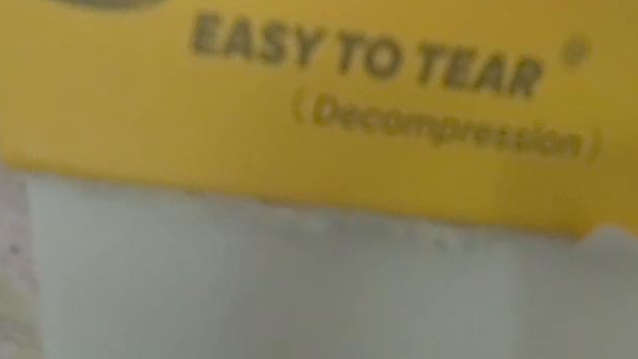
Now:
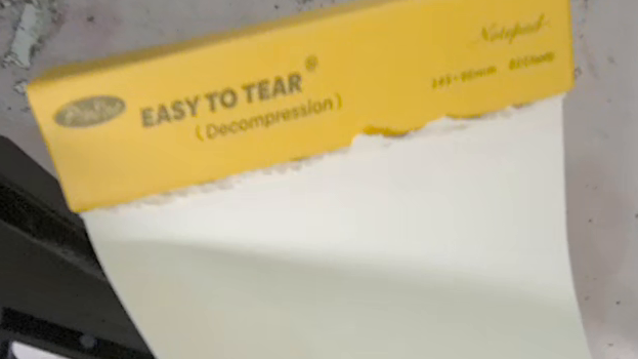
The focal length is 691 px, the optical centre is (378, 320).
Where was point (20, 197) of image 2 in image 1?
moved
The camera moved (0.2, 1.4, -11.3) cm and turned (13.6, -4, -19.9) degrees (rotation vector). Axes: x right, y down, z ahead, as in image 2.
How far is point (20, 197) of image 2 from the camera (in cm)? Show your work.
Same point in image 1: it moved, so can't triangulate
Depth ~ 13.6 cm
